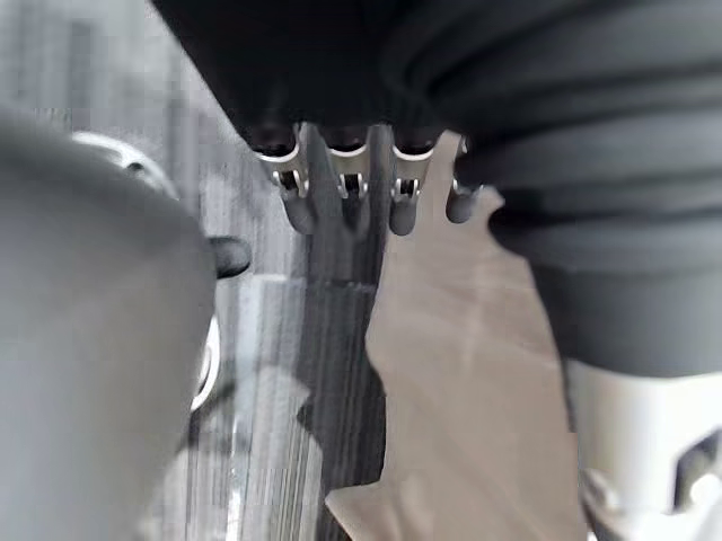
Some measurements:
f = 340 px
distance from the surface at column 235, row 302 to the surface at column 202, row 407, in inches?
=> Approx. 7.3 inches.
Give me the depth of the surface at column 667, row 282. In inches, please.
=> Approx. 2.0 inches.
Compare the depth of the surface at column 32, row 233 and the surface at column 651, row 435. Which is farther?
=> The surface at column 32, row 233.
